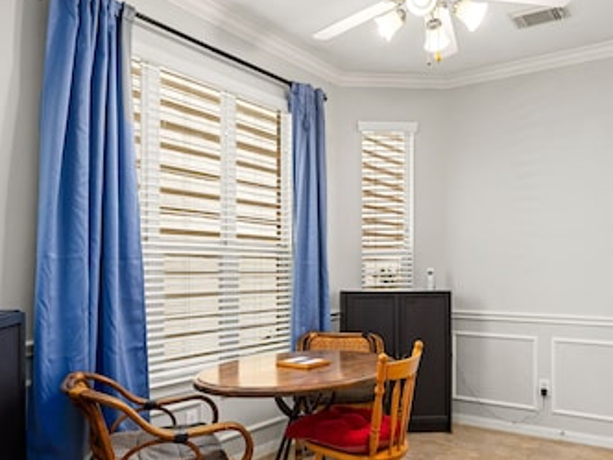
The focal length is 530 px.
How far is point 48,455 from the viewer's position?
7.56 feet

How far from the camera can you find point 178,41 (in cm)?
323

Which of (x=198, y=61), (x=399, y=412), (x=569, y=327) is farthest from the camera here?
(x=569, y=327)

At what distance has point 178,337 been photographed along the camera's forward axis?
3.11 meters

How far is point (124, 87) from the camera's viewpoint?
2.75 m

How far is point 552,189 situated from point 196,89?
2.73m

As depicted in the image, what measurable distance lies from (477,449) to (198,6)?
11.4ft

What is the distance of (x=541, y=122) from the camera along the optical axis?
420cm

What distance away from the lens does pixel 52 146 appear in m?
2.45

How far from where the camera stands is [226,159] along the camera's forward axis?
3520 mm

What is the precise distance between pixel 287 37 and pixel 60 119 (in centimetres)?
197

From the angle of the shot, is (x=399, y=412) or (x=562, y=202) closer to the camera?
(x=399, y=412)

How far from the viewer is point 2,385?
193 cm

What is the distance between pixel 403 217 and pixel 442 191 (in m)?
0.41

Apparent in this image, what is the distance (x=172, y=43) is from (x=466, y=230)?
2691mm

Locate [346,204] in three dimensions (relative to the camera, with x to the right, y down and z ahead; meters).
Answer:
(0.34, -0.20, 4.50)

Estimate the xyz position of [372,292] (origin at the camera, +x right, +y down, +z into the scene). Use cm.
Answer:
(52, 51, 414)

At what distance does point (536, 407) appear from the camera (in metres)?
4.04

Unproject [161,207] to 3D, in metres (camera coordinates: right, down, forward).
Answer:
(-0.82, -0.11, 3.06)

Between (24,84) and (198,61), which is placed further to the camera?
(198,61)

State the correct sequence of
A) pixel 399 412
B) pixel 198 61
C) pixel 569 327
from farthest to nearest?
pixel 569 327 > pixel 198 61 > pixel 399 412

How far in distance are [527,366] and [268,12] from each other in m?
3.21
